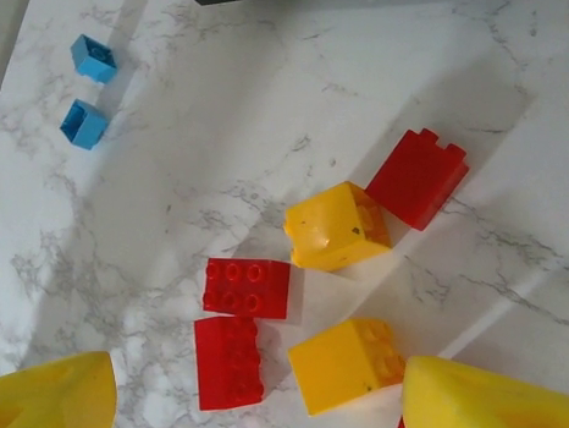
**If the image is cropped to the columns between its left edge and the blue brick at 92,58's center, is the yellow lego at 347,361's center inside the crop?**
no

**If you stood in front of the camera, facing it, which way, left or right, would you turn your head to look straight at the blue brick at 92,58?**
right

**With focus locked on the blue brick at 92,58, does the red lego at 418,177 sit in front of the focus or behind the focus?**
in front of the focus

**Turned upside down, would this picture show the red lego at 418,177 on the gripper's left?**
yes

